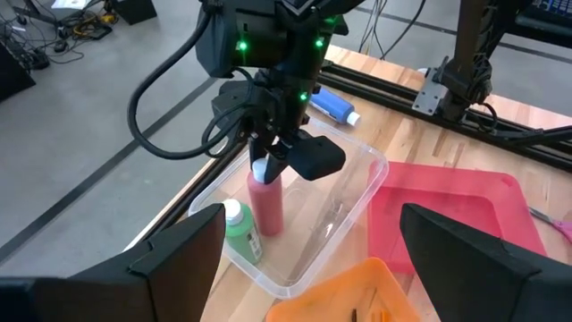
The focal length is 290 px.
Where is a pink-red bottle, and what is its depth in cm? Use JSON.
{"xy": [264, 193], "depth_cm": 40.1}
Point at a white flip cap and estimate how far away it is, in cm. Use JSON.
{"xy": [233, 208], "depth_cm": 36.1}
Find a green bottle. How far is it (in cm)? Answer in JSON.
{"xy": [243, 240], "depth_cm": 38.7}
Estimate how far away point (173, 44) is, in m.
2.51
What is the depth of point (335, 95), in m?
0.67
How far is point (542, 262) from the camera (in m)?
0.06
